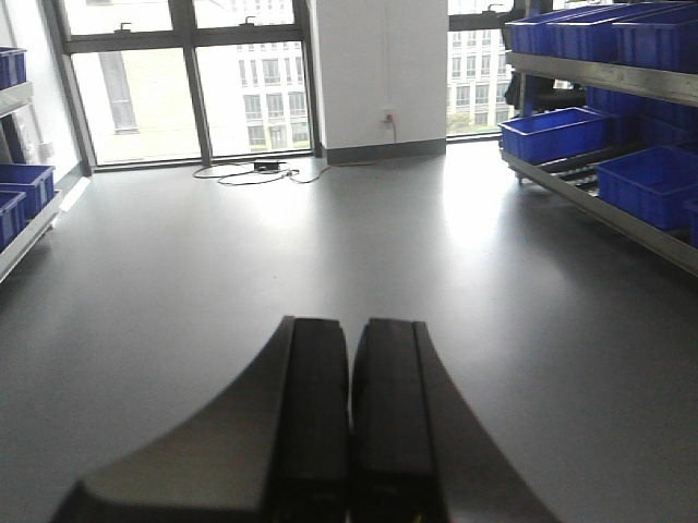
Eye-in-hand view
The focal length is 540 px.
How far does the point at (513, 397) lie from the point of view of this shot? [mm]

Around 1502 millimeters.

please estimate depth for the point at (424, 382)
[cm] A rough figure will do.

Around 10 centimeters.

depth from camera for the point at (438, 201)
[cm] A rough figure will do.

Around 297 centimeters.

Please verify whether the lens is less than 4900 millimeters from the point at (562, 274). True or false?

True.

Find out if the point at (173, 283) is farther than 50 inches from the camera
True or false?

True.

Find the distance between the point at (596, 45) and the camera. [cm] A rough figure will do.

Around 221 centimeters.

